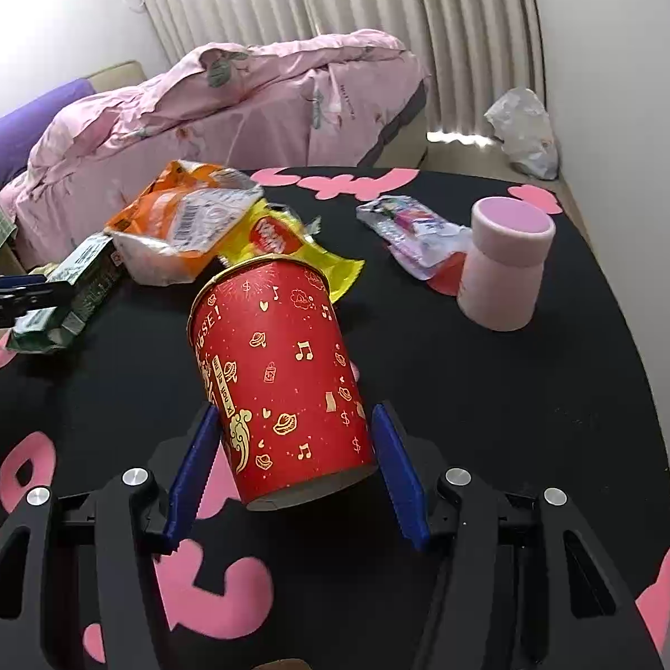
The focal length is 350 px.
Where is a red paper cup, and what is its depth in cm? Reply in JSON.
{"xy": [284, 379], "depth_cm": 11.1}
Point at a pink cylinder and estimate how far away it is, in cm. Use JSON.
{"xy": [502, 267], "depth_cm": 16.0}
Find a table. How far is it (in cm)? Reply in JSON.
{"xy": [546, 424], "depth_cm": 13.4}
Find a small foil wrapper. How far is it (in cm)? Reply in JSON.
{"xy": [412, 233], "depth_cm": 24.1}
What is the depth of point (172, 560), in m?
0.118
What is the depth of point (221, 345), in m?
0.121
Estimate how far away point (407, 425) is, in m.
0.152
